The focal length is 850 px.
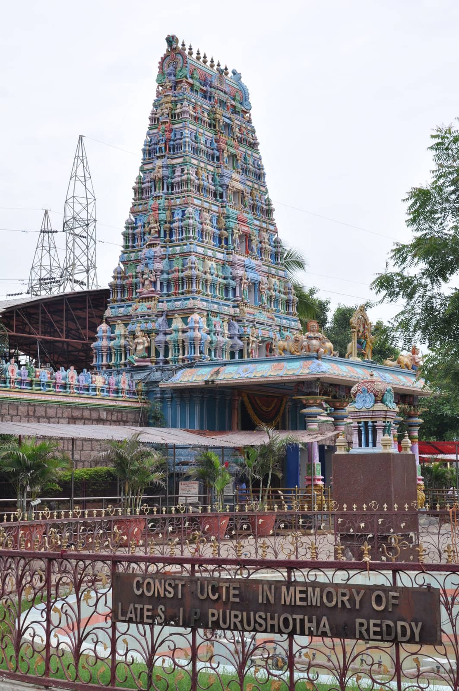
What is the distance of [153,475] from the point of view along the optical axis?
793 inches

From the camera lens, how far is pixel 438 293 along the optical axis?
13.1m

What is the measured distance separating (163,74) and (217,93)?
204 cm

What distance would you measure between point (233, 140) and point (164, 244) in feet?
17.5

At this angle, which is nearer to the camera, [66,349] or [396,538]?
[396,538]

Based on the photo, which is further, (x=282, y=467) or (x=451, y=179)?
(x=282, y=467)

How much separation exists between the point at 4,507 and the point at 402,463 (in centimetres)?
927

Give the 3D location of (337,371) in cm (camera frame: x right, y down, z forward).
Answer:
(309, 75, 2428)

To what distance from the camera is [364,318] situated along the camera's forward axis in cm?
2792

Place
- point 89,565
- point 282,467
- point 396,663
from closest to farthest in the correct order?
1. point 396,663
2. point 89,565
3. point 282,467

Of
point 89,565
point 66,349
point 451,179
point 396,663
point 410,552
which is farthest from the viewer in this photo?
point 66,349

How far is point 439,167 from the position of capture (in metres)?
13.0

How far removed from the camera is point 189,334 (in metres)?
26.5

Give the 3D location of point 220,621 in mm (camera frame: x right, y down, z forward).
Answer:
(-70, 2136, 6578)

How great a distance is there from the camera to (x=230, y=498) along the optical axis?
24922 millimetres

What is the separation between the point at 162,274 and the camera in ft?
92.7

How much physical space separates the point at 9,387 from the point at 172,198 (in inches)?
394

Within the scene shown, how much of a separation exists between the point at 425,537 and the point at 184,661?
469 inches

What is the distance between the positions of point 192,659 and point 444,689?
2442mm

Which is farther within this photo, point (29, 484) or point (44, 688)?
point (29, 484)

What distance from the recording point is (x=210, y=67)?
103 feet

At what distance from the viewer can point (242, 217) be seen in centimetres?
3008

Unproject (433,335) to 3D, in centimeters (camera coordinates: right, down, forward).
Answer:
(315, -16, 1313)
